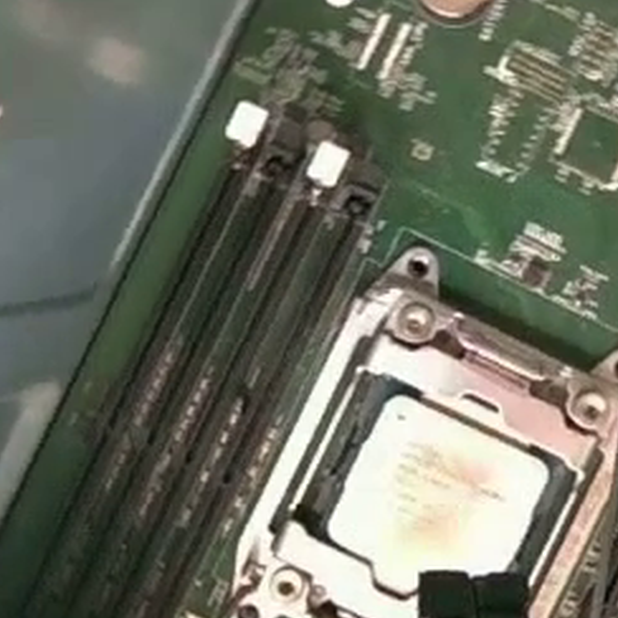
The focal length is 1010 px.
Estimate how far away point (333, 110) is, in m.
0.24
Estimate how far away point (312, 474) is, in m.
0.24
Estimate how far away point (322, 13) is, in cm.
24.4
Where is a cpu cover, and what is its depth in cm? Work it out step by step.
Location: (507, 348)
Endpoints: (294, 423), (583, 559)
Size in the image = √((583 - 294)² + (559 - 423)²) = 319 px
Physical size ≈ 7.7 cm
Distance = focal length × physical size / size in the image = 1010 × 7.7 / 319 = 24.4 cm
